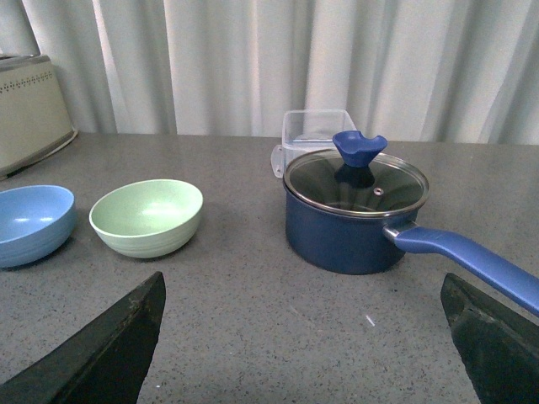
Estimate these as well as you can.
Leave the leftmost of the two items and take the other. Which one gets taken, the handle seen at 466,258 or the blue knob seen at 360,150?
the handle
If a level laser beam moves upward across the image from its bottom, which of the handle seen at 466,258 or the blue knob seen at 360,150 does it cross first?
the handle
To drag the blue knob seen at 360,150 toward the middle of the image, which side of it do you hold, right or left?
left
